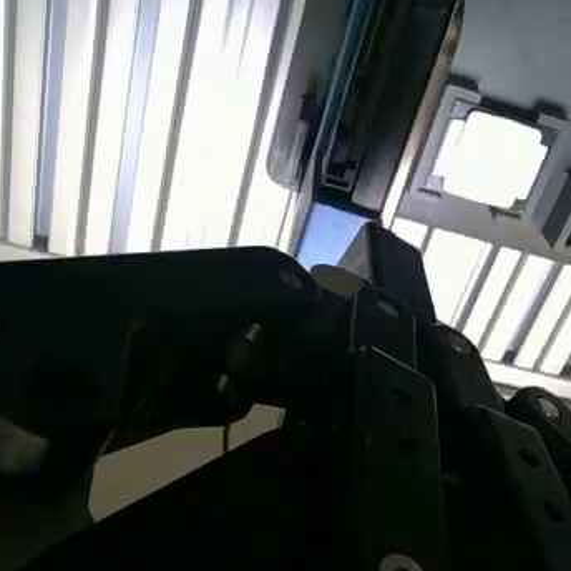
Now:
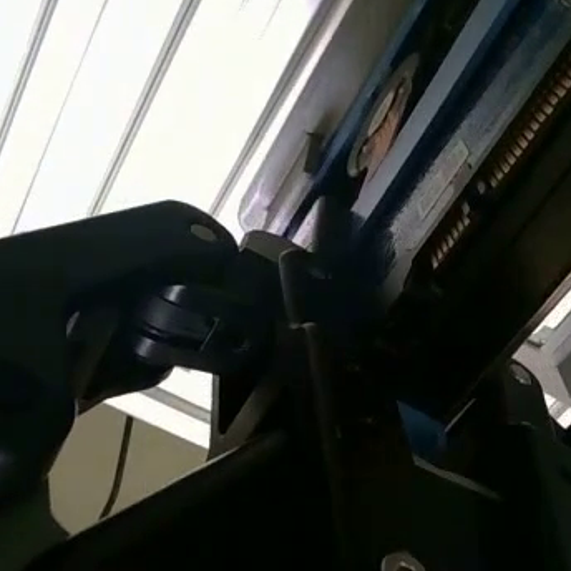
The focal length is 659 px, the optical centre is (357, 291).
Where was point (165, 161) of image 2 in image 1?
[206, 150]
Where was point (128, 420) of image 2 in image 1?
hidden
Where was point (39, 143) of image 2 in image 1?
[116, 161]
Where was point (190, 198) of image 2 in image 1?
[230, 172]
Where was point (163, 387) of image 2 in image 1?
hidden
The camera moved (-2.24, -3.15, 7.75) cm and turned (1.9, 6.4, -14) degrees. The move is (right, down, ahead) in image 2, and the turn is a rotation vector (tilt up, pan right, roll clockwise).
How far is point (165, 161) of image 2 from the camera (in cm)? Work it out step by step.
In image 1: (206, 150)
Lens distortion: small
With the camera's turn undone = (206, 150) rotated by (-1.9, -6.4, 14) degrees = (166, 127)
Disparity in y = 127 − 161 = -34 px
Pixels from centre = 127 − 291 = -164 px
Depth = (focal length × move down − pixels from centre × move ahead) / disparity = (659 × (-3.15) − (-164) × 7.75) / (-34) = (-2075.85 − (-1271)) / (-34) = -804.85 / (-34) = 23.7 cm
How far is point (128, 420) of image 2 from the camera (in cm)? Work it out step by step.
In image 1: hidden, so can't triangulate
Estimated depth ≈ 29.2 cm
